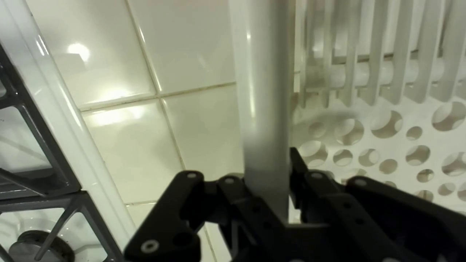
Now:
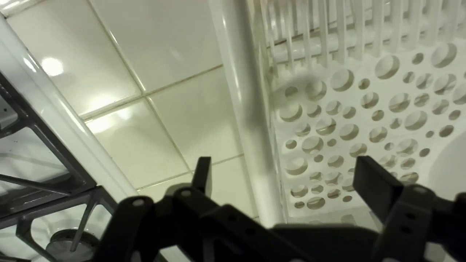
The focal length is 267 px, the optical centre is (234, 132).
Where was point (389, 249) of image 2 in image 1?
on the gripper
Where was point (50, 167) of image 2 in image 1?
[35, 157]
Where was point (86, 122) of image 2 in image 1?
[83, 115]
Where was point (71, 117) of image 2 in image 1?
[68, 105]
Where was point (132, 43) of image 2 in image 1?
[157, 32]
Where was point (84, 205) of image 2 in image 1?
[62, 209]
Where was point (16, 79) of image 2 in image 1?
[13, 49]
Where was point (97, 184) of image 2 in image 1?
[82, 188]
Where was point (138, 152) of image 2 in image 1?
[137, 162]
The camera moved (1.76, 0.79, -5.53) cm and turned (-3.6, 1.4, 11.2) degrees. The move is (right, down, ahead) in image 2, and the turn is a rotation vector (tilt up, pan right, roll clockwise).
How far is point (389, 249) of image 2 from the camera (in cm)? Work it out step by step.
In image 1: it moves with the camera, so can't triangulate
Estimated depth ≈ 7.4 cm
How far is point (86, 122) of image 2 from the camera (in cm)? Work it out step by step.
In image 1: (83, 115)
Lens distortion: small
Corrected for the turn = (83, 115) rotated by (3.6, -1.4, -11.2) degrees = (72, 129)
Shift in x = 72 - 86 = -14 px
Pixels from centre = 72 - 234 = -162 px
Depth = (focal length · move right - pixels from centre · move ahead) / shift = (267 · 1.76 - (-162) · (-5.53)) / (-14) = (469.92 - 895.86) / (-14) = -425.94 / (-14) = 30.4 cm
